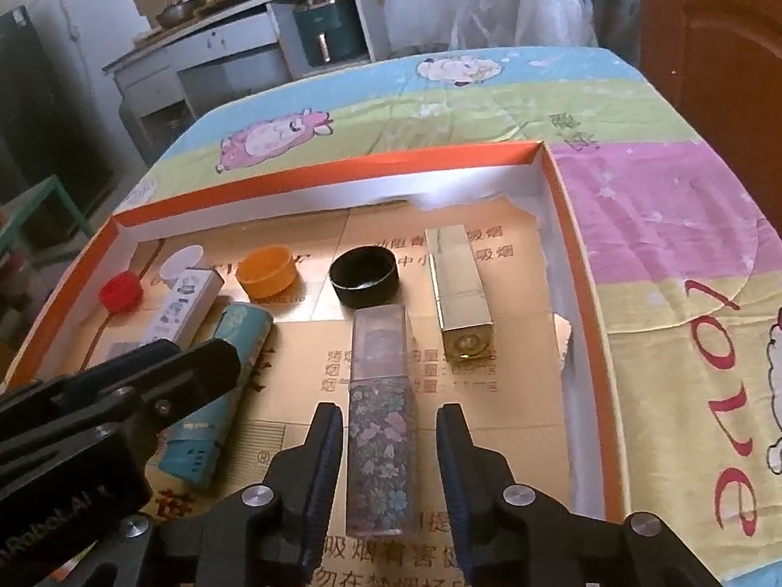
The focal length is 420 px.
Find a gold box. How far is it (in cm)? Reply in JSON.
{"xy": [454, 275], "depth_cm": 15.7}
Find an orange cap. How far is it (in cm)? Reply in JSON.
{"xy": [265, 272], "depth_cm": 20.2}
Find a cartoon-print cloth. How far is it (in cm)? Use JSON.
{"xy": [707, 459], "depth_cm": 11.0}
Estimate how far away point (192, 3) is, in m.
1.233
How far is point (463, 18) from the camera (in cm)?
96.1
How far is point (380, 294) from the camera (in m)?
0.177
